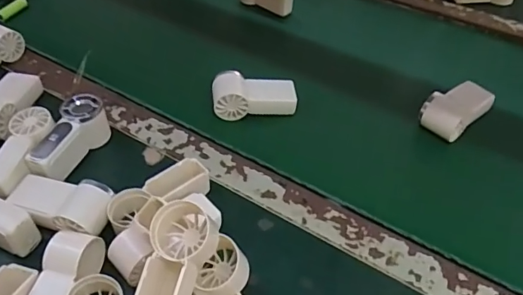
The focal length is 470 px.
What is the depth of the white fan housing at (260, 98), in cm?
55.6
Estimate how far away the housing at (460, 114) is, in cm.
53.0
